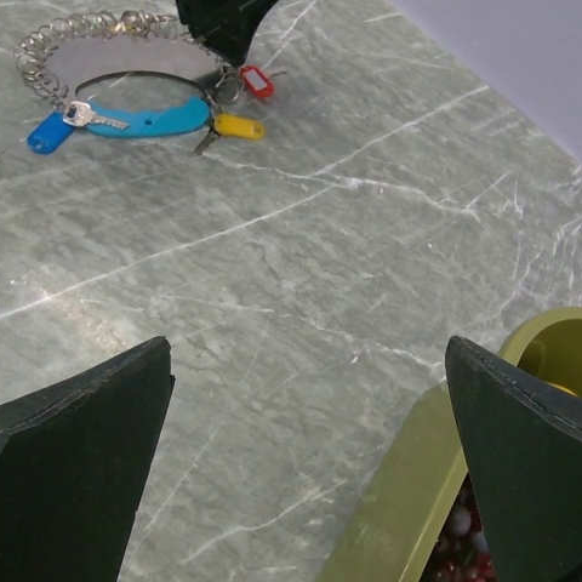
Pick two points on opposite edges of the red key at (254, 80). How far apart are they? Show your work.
Real size ≈ 4.4 cm
Edges: (241, 67), (271, 96)
Apparent size = √((271 − 241)² + (96 − 67)²) = 42 px
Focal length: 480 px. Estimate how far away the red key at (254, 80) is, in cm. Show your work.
Distance from the camera = focal length × real size / apparent size = 480 × 4.4 / 42 = 50.3 cm
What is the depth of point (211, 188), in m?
0.440
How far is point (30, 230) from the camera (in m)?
0.375
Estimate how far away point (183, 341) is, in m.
0.382
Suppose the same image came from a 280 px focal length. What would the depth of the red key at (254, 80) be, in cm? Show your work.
Distance from the camera = focal length × real size / apparent size = 280 × 4.4 / 42 = 29.3 cm
